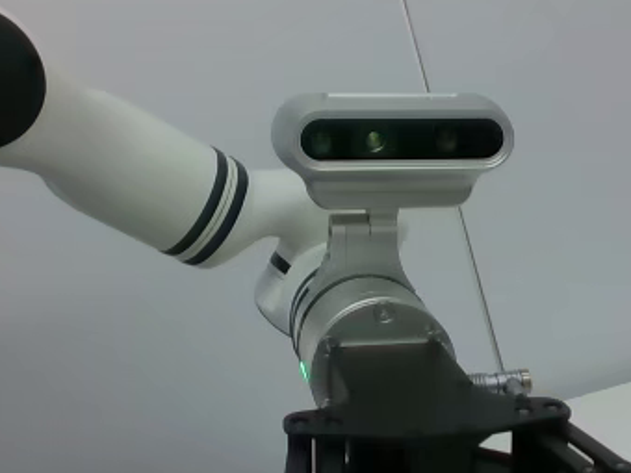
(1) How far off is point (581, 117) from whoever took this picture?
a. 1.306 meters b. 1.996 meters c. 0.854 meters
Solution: c. 0.854 meters
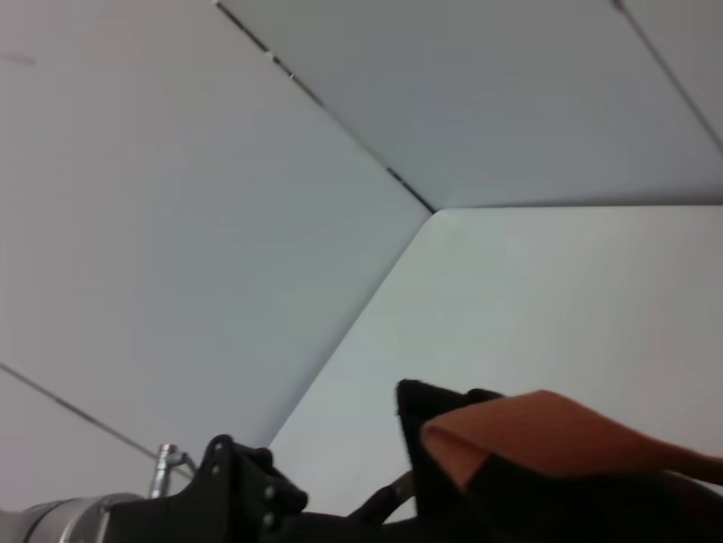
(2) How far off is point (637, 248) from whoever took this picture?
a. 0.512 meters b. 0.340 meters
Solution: a. 0.512 meters
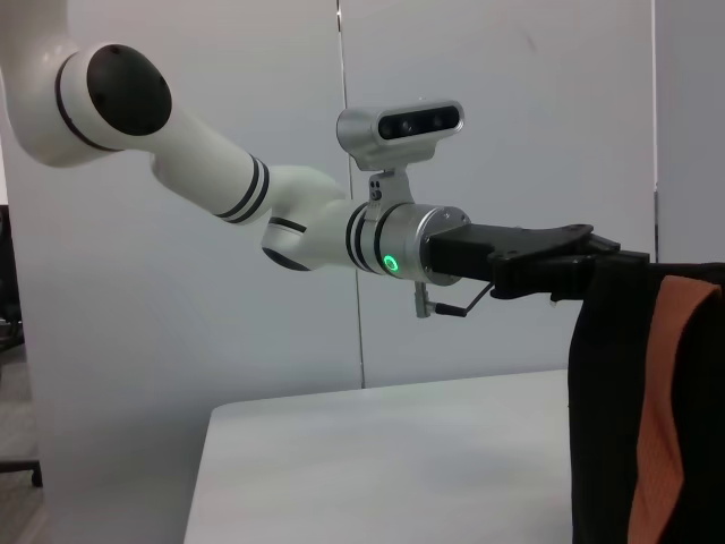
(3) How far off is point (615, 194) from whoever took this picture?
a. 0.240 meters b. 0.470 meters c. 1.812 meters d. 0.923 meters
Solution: d. 0.923 meters
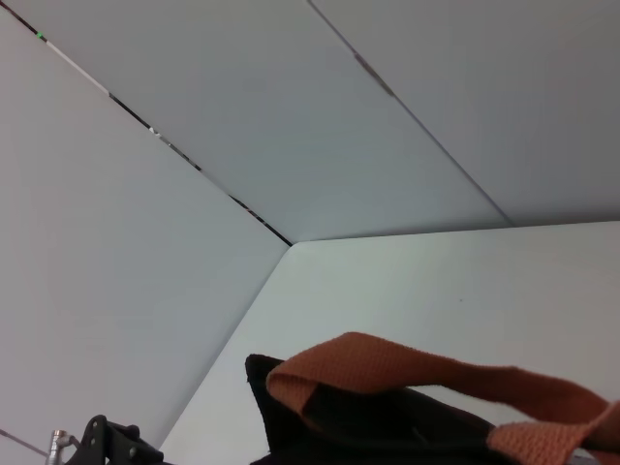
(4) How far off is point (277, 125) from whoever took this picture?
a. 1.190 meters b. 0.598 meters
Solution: b. 0.598 meters
